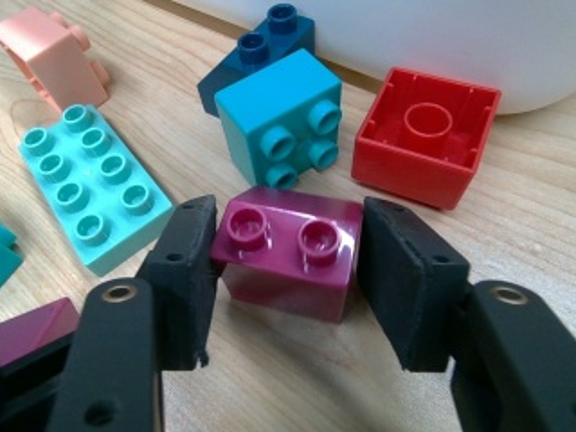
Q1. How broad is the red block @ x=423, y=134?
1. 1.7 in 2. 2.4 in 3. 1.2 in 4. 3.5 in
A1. 3.

